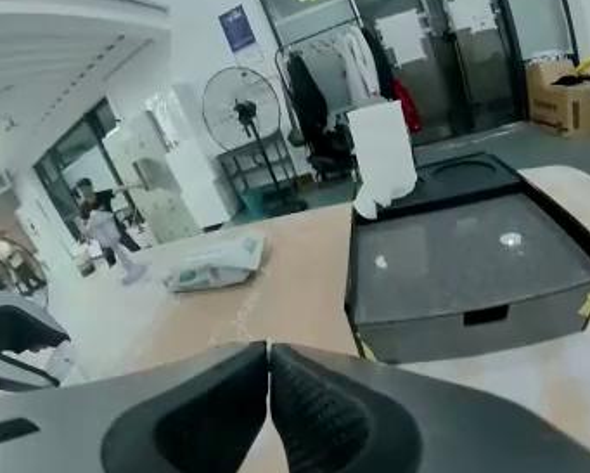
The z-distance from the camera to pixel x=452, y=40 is 2.26 metres.
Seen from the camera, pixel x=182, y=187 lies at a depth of 2.93 metres.
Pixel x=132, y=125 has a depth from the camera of 2.64 metres.
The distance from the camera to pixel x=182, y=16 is 2.26 metres.
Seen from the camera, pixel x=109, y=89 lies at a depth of 2.83 metres.
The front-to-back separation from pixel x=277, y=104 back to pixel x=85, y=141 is 0.93 metres.
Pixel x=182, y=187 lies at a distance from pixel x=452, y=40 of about 3.58 metres.
